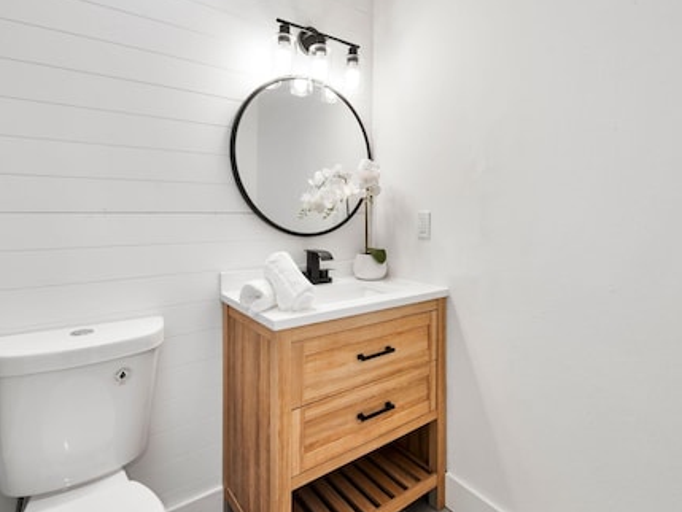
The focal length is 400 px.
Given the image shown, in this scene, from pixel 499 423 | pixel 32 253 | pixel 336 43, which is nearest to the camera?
pixel 32 253

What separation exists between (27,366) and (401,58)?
5.68ft

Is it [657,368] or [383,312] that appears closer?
[657,368]

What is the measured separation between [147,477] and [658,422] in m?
1.59

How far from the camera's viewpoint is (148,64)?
53.2 inches

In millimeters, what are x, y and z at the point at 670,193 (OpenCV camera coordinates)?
(831, -162, 971)

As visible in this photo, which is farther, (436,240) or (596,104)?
(436,240)

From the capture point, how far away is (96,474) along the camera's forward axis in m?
1.21

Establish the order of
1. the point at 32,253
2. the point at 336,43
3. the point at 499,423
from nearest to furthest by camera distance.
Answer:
1. the point at 32,253
2. the point at 499,423
3. the point at 336,43

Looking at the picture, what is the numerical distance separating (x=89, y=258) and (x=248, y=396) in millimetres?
678

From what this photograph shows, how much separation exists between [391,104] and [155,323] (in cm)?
133

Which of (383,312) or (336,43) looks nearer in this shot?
(383,312)

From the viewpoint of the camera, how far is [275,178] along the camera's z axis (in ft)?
5.37

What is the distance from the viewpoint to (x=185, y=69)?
4.65 feet

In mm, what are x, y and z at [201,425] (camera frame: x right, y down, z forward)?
(-515, 620, 1556)

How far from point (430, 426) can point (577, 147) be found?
1.20 metres

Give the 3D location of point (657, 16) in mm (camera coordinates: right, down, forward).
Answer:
(815, -617, 961)

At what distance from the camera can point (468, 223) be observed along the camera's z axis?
1497 millimetres

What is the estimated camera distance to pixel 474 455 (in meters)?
1.55

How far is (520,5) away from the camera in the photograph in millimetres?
1260

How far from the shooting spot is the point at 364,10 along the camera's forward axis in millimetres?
1868

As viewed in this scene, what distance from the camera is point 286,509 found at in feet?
4.17

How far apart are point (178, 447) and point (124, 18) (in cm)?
150
